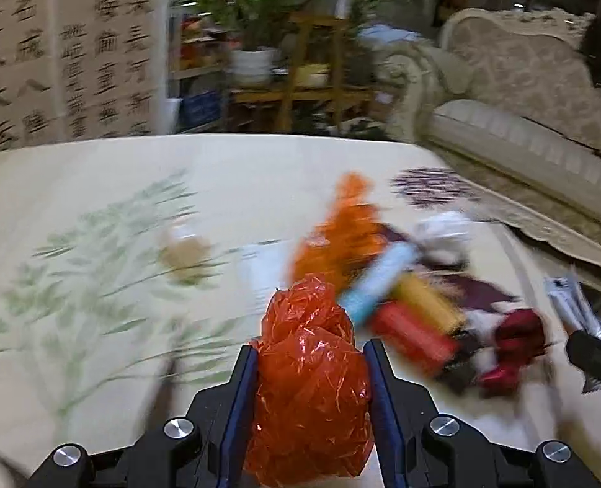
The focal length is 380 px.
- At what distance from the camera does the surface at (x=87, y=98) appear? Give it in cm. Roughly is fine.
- Roughly 84 centimeters
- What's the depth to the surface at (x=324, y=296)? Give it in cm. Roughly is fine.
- Roughly 14 centimeters
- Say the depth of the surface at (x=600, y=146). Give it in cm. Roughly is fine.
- Roughly 153 centimeters
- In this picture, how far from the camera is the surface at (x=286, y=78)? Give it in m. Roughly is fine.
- Roughly 1.23 meters
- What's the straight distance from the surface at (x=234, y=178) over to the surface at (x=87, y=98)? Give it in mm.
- Roughly 747 millimeters
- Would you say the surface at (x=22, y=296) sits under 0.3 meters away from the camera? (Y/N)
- Y
